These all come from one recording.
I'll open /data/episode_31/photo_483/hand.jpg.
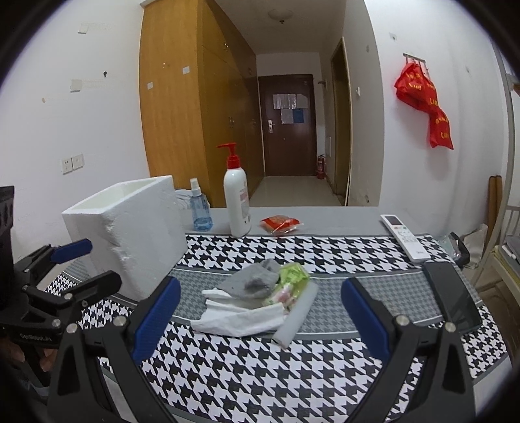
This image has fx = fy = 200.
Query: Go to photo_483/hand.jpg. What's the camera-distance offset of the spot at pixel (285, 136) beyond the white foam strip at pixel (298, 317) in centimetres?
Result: 327.8 cm
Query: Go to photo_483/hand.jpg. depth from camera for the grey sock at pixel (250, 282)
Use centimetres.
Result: 23.7 cm
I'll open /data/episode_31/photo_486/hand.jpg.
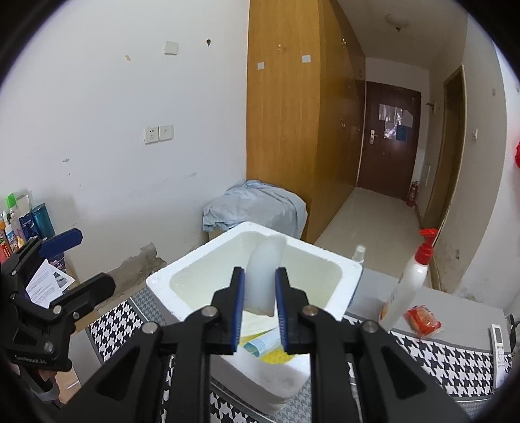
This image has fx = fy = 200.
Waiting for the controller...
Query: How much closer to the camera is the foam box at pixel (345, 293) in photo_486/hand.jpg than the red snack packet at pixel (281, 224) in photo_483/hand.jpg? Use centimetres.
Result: 24.4 cm
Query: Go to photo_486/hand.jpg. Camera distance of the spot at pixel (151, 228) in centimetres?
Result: 103.5 cm
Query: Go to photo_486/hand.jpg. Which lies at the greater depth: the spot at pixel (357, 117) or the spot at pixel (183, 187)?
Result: The spot at pixel (357, 117)
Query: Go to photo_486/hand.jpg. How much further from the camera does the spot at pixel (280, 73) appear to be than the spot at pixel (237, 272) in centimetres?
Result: 98.0 cm
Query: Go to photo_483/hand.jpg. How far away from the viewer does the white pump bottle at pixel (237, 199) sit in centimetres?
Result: 39.3 cm
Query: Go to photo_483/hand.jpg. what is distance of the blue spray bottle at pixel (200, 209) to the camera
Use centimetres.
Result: 45.2 cm
